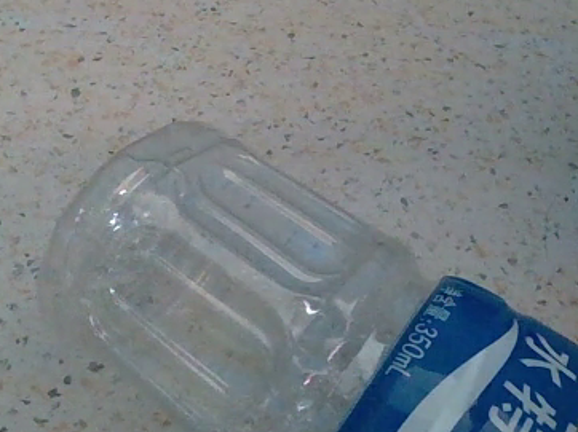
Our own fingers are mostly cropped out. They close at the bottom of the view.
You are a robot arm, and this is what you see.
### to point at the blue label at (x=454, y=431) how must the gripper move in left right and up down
Right: 1.2in, down: 0.3in

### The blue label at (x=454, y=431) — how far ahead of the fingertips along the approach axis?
Approx. 0.2in

